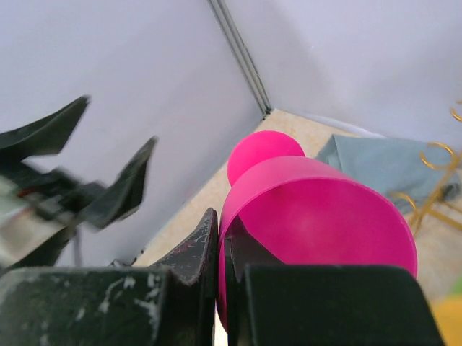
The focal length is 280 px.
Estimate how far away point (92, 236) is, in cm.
82.1
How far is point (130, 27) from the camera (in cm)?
66.3
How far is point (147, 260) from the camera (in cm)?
84.6
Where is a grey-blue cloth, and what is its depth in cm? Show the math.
Position in the image: (387, 165)
Edges: (353, 137), (434, 188)
Size in pixels = √((434 - 353)² + (188 - 137)²) = 96 px
True size ≈ 23.0 cm
Depth = focal length · true size / size in pixels = 280 · 23.0 / 96 = 67.1 cm
